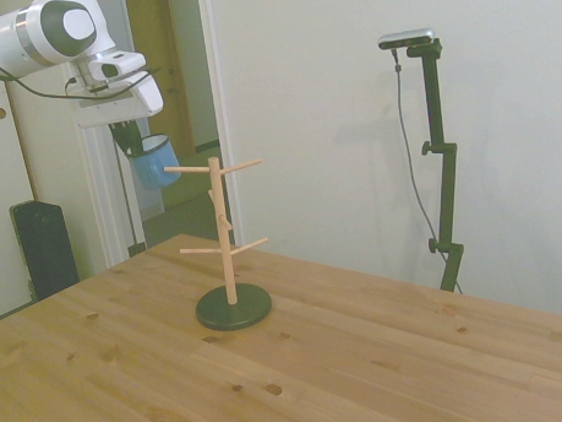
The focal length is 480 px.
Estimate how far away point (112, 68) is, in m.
0.803
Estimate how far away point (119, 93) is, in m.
0.847
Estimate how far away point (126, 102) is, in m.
0.845
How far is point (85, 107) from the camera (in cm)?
89.9
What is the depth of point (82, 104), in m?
0.903
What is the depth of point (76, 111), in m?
0.914
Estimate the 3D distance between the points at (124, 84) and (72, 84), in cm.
15.0
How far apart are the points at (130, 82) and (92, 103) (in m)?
0.122
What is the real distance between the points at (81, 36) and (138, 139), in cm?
22.3
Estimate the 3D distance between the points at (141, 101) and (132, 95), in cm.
1.9
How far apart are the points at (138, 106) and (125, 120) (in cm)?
5.8
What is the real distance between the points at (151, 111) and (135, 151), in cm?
10.8
